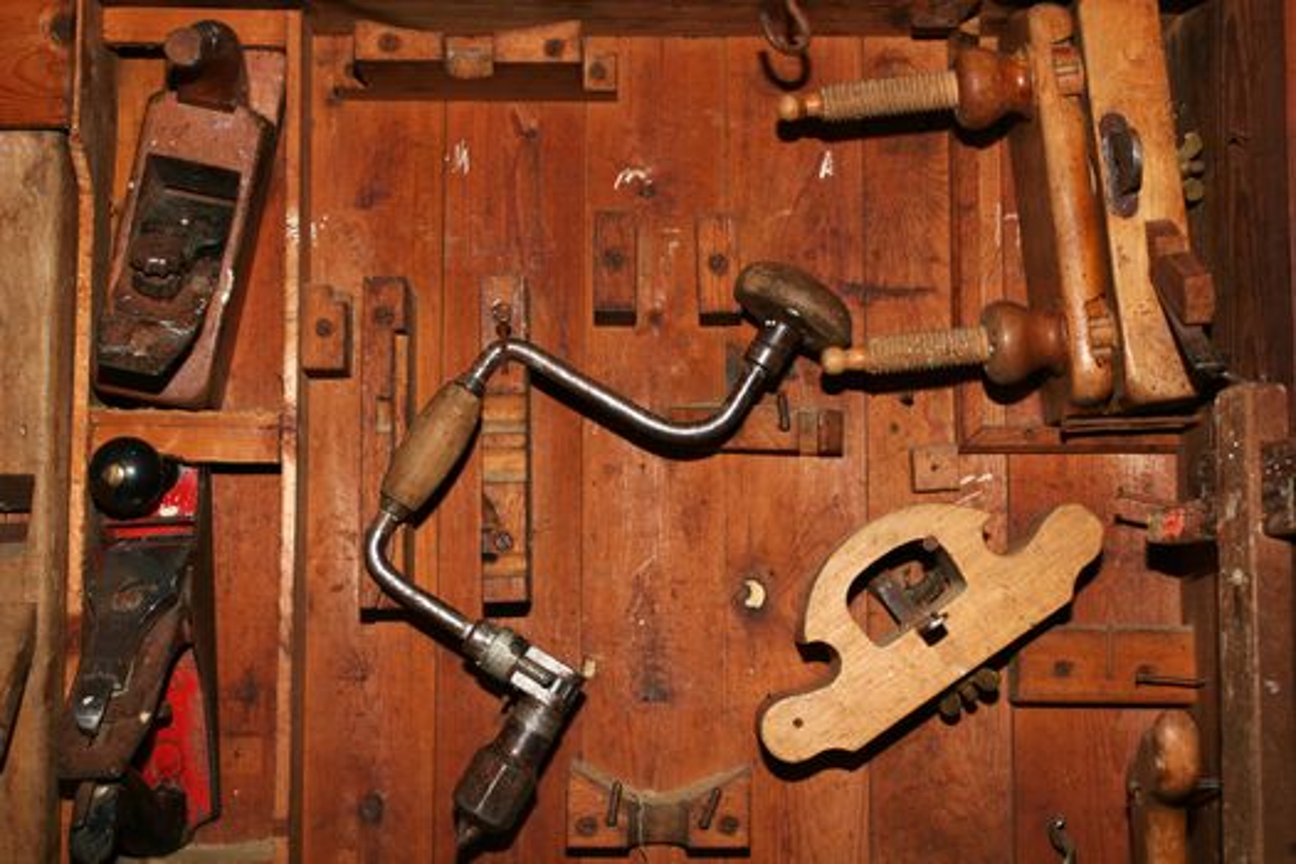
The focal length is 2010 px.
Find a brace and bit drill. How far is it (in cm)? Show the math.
Pixel: (499, 645)
Opposite edges: (460, 847), (751, 265)
Size in the image = sqrt((751 - 460)**2 + (847 - 265)**2) = 651 px
Real size ~ 36.0 cm
Distance = focal length * real size / size in the image = 2010 * 36.0 / 651 = 111.2 cm
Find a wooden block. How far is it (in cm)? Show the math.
Pixel: (504, 452)
Opposite edges: (504, 275), (507, 608)
Size in the image = sqrt((507 - 504)**2 + (608 - 275)**2) = 333 px
Real size ~ 18.8 cm
Distance = focal length * real size / size in the image = 2010 * 18.8 / 333 = 113.5 cm
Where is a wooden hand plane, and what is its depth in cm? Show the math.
Pixel: (924, 618)
Opposite edges: (761, 731), (1082, 507)
Size in the image = sqrt((1082 - 761)**2 + (731 - 507)**2) = 391 px
Real size ~ 21.9 cm
Distance = focal length * real size / size in the image = 2010 * 21.9 / 391 = 112.6 cm
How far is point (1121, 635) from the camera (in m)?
1.154
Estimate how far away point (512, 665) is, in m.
1.107
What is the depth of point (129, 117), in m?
1.176
